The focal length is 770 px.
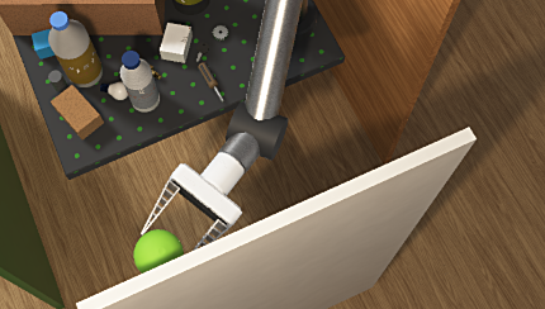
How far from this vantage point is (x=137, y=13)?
141.8 centimetres

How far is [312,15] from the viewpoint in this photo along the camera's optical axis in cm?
147.3

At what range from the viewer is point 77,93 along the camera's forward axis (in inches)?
55.57

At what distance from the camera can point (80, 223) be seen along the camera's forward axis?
2.280m

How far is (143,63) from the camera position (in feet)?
4.338

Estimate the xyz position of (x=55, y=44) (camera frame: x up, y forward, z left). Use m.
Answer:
(0.190, 1.319, 0.378)

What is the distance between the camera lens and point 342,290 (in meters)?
1.990

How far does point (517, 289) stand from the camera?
2.225 meters

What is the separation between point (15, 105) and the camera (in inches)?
94.74

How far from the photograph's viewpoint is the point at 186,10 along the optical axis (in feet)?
4.912
